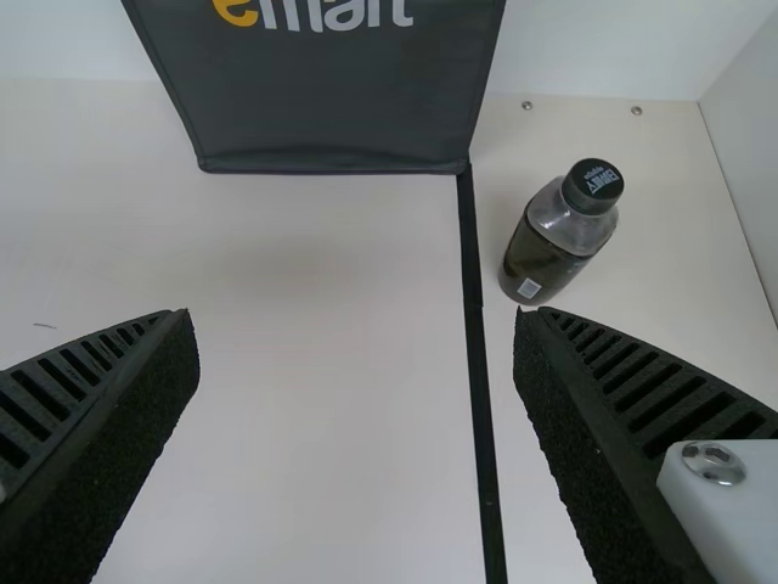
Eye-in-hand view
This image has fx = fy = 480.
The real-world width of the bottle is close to 65 mm.
